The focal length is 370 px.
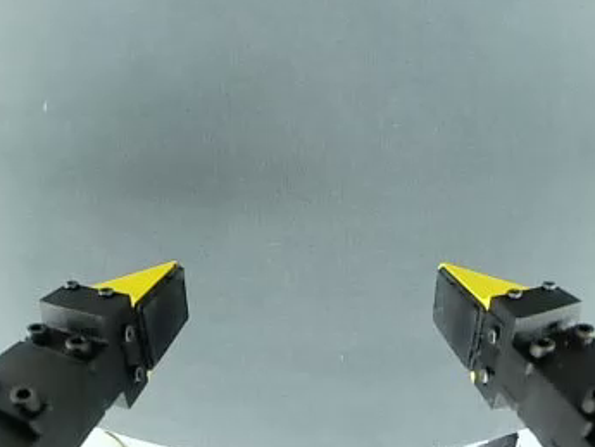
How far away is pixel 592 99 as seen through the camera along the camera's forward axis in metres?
0.28

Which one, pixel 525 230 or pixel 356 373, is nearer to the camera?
pixel 525 230

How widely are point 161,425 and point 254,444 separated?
119 millimetres

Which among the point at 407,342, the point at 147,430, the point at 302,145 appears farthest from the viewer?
the point at 147,430

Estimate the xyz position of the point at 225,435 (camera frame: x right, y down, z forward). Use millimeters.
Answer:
(-89, 271, 396)

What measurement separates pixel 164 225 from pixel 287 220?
0.12m

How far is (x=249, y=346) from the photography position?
0.36 m

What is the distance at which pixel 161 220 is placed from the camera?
33.0 cm

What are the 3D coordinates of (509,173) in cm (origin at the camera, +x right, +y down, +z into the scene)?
(20.4, -3.9, 30.8)

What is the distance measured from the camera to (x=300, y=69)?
29.2 centimetres

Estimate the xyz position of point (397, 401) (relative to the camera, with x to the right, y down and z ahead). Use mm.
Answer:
(109, 209, 373)

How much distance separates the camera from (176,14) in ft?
0.92

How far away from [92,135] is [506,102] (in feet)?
1.33

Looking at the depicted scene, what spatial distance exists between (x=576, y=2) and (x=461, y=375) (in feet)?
1.44

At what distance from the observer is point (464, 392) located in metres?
0.37

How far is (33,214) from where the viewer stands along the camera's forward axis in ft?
1.11

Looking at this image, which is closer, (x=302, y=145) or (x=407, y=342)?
(x=302, y=145)

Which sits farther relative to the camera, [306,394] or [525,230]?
[306,394]

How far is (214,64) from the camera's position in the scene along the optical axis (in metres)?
0.29

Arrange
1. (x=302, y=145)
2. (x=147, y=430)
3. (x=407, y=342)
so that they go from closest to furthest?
(x=302, y=145) < (x=407, y=342) < (x=147, y=430)

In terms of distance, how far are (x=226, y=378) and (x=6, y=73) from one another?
42.8 cm

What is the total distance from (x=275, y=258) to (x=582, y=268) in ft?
1.15

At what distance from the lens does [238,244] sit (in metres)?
0.33
